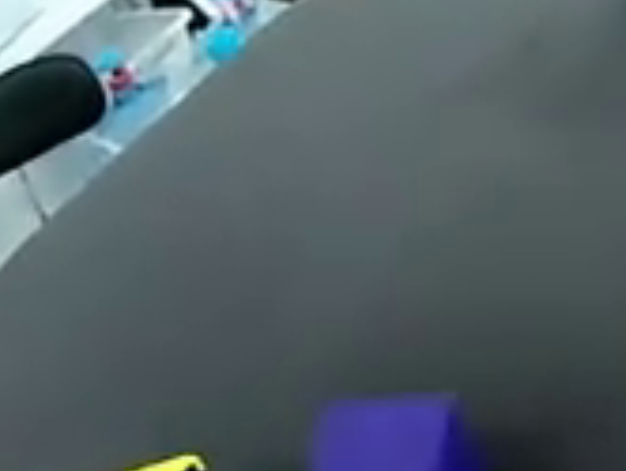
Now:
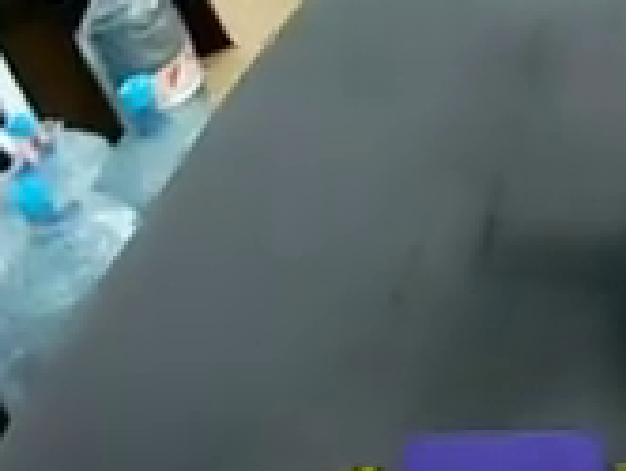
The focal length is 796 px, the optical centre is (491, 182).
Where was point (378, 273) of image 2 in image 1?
[523, 24]
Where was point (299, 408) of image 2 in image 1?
[416, 118]
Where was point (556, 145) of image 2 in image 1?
out of view
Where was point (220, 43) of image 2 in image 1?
out of view
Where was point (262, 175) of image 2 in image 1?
out of view
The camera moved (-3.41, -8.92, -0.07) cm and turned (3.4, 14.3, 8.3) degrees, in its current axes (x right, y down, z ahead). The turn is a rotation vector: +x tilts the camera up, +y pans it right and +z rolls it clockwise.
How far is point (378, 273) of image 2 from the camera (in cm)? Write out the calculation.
Match in image 1: (523, 24)
Lens distortion: small
Without the rotation = (523, 24) rotated by (-3.4, -14.3, -8.3) degrees = (303, 81)
Disparity in y = 81 - 273 = -192 px
Pixels from centre = 81 - 182 = -101 px
Depth = (focal length * move down - pixels from centre * move ahead) / disparity = (796 * (-8.92) - (-101) * (-0.07)) / (-192) = (-7100.32 - 7.07) / (-192) = -7107.39 / (-192) = 37.0 cm
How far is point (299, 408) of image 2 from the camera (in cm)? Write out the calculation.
Match in image 1: (416, 118)
Lens distortion: too large to triangulate
Depth ~ 30.9 cm
